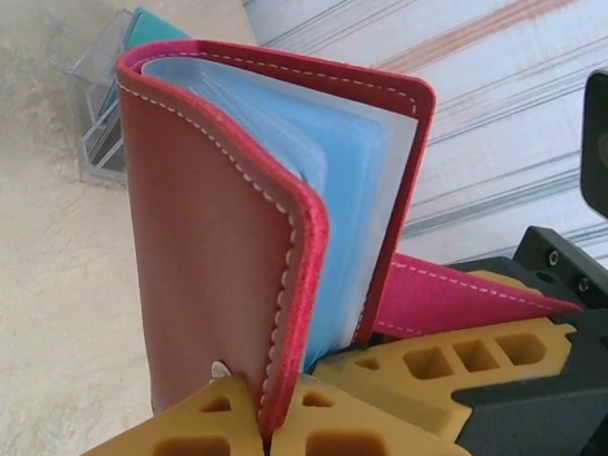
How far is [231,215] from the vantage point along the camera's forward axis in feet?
0.258

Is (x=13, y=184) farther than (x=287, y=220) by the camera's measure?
Yes

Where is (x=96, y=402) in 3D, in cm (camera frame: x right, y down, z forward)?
(-13.5, 11.4, 32.0)

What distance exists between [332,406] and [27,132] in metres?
0.330

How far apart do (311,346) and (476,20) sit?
0.660 meters

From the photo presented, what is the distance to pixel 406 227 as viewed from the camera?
0.749 m

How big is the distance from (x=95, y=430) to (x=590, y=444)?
283 mm

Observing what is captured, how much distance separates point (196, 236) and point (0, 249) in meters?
0.256

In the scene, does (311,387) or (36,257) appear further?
(36,257)

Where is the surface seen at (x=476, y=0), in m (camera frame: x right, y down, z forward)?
(0.223, -0.295, 0.667)

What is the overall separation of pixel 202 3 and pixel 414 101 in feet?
1.916

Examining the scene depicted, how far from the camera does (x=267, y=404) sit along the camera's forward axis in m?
0.079

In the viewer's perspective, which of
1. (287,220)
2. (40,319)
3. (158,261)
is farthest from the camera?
(40,319)

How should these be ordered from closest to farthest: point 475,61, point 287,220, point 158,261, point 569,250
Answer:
point 287,220 < point 158,261 < point 569,250 < point 475,61

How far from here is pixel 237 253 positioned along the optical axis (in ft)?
0.261

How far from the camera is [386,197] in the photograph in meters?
0.110

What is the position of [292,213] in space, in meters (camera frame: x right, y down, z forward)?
(-0.002, -0.002, 0.064)

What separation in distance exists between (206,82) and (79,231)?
0.281 metres

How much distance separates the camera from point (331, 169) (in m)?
0.100

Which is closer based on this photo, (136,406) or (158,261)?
(158,261)

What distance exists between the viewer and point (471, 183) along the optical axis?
70.7 cm

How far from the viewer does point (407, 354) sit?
5.17 inches

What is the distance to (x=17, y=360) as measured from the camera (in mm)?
280
